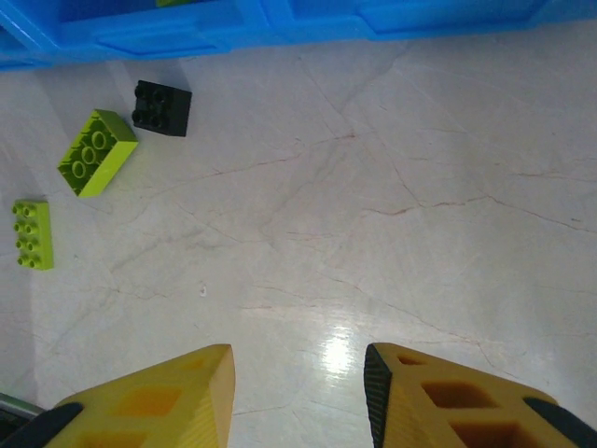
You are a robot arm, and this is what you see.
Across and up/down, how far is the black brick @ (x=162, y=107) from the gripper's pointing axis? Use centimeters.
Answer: The sideways and vertical offset from the gripper's axis to the black brick @ (x=162, y=107) is 9.0 cm left and 3.5 cm up.
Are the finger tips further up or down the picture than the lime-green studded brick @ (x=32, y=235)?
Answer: In the picture, the finger tips appear further down.
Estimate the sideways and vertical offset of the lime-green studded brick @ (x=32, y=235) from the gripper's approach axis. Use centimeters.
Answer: The gripper should go 24.1 cm left and 8.2 cm down.
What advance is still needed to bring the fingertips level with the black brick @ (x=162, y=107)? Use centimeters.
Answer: Still 18.5 cm.
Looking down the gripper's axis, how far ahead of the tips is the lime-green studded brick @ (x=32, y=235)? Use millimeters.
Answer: About 223 mm, forward only.
